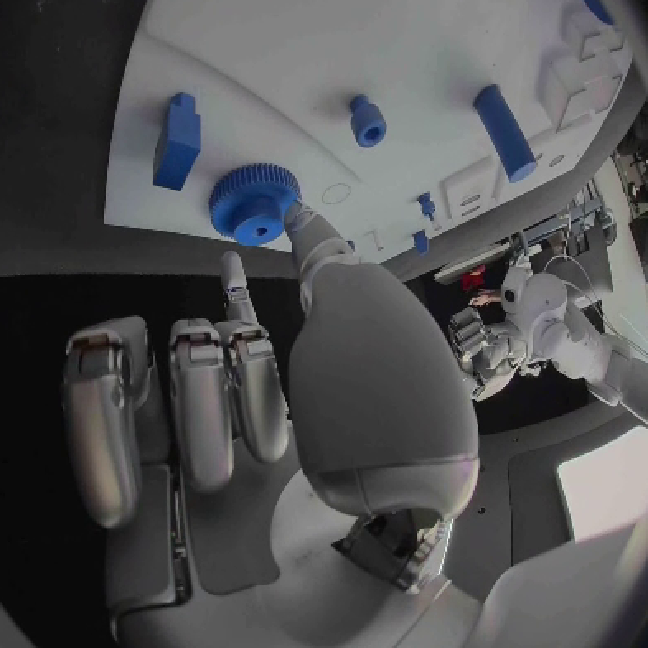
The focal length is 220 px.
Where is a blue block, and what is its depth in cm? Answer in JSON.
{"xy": [178, 142], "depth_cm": 6.0}
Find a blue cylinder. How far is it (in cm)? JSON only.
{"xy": [368, 126], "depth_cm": 7.0}
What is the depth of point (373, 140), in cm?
7.5
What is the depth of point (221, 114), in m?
0.080
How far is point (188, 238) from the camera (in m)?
0.167
